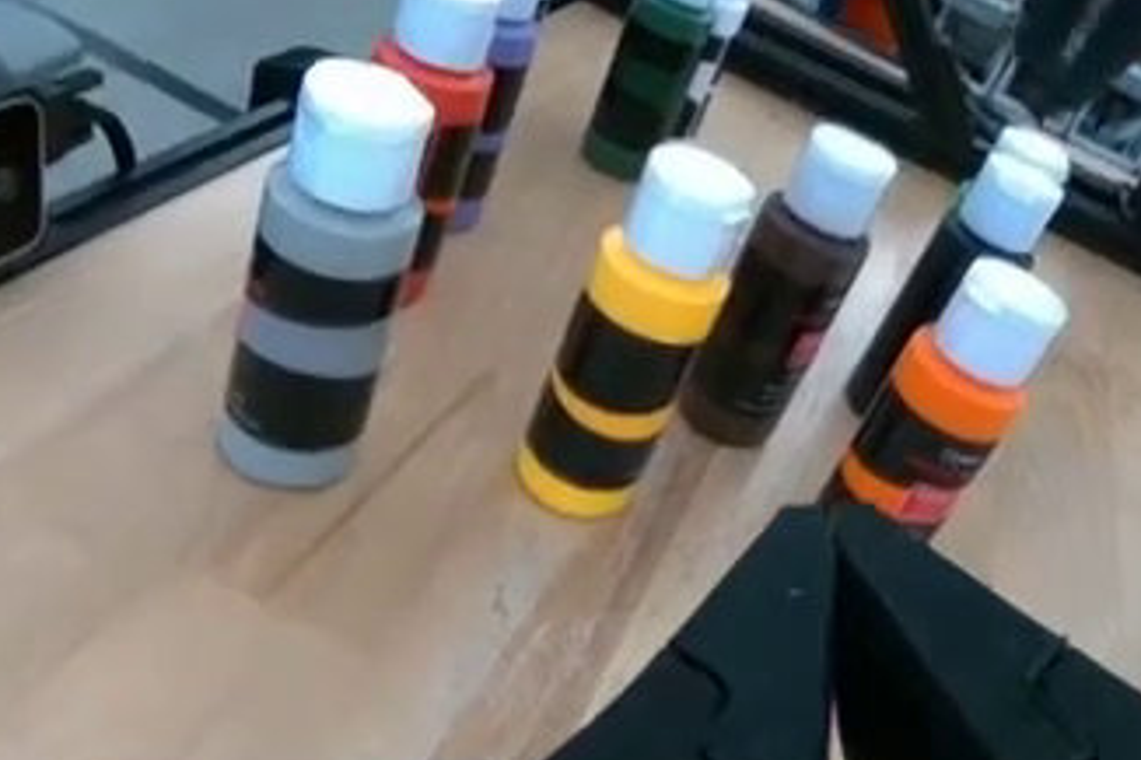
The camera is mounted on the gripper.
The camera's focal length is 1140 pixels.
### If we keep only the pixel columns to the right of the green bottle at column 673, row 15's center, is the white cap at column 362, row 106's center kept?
no

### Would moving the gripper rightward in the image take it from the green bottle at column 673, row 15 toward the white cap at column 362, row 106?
no

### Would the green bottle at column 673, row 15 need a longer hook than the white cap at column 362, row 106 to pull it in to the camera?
yes

